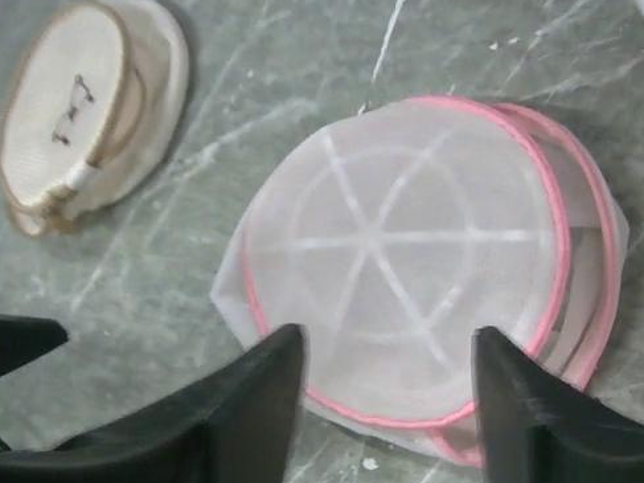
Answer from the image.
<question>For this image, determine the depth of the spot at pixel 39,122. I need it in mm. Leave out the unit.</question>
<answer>495</answer>
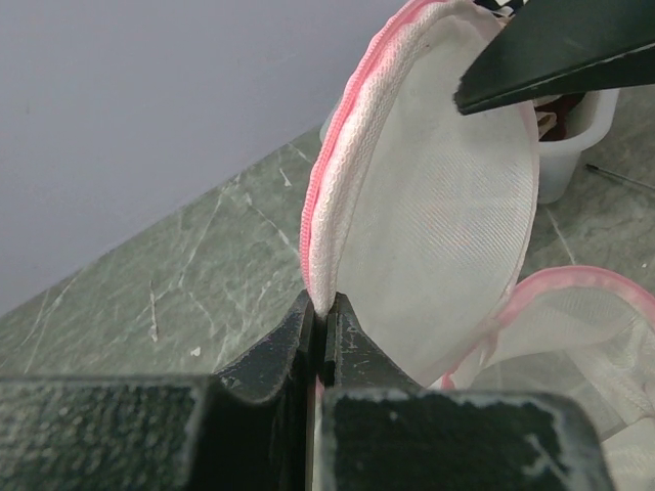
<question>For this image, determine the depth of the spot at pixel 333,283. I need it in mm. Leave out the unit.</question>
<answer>122</answer>
